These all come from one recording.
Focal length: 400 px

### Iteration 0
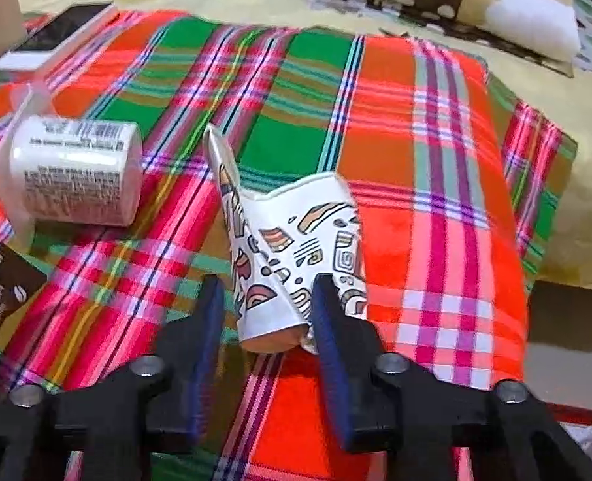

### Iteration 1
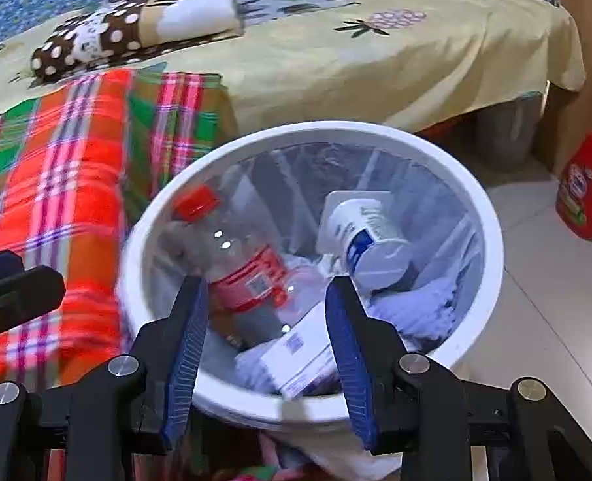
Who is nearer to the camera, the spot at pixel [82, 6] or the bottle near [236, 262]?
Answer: The bottle near [236, 262], it seems.
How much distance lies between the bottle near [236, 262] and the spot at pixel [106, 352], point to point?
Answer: My estimate is 8.3 cm.
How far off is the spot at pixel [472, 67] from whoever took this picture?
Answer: Estimated at 48.6 cm.
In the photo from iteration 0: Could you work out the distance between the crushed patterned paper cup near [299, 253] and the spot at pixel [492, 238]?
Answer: It comes to 7.8 cm.
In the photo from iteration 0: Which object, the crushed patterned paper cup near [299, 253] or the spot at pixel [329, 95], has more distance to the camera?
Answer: The spot at pixel [329, 95] is the more distant one.
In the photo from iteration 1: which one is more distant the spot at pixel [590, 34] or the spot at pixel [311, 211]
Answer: The spot at pixel [590, 34] is more distant.
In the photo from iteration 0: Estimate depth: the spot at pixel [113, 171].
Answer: Depth: 11.8 cm.
